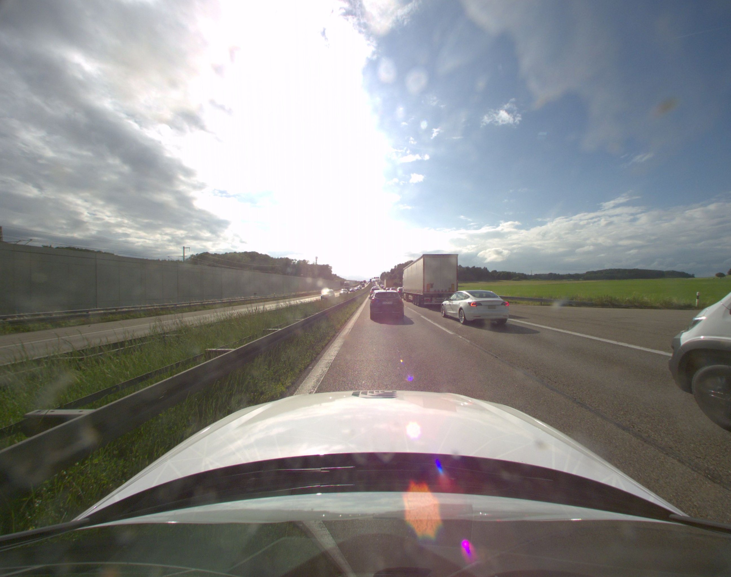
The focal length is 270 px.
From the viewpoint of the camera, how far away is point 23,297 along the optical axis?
19.3 metres

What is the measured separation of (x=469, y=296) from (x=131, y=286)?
32888 millimetres

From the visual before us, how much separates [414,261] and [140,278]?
2878 centimetres

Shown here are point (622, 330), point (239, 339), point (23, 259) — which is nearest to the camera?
point (239, 339)

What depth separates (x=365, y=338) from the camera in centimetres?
855

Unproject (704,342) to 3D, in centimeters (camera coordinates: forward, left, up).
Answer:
(302, -369, -61)

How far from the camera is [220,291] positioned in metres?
44.2

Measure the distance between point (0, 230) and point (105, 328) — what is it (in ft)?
173

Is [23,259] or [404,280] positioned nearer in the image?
[23,259]

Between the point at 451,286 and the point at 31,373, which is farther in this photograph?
the point at 451,286

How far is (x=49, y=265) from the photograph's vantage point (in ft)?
68.8

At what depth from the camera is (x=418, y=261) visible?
2266cm

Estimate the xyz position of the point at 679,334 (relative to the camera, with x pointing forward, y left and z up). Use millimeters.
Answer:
(3354, -3785, -579)

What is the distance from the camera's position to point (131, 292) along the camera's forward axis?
28.0m

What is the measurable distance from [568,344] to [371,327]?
6.33 metres

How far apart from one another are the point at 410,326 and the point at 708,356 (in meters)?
8.32

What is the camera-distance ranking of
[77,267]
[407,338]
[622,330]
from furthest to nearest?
[77,267], [622,330], [407,338]

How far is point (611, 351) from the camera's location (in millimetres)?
6375

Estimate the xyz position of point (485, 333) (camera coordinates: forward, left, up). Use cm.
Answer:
(913, -383, -154)

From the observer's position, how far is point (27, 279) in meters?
19.6

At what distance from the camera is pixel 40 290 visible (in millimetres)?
20346

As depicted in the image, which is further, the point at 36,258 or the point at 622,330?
the point at 36,258

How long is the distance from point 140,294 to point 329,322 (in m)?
30.1
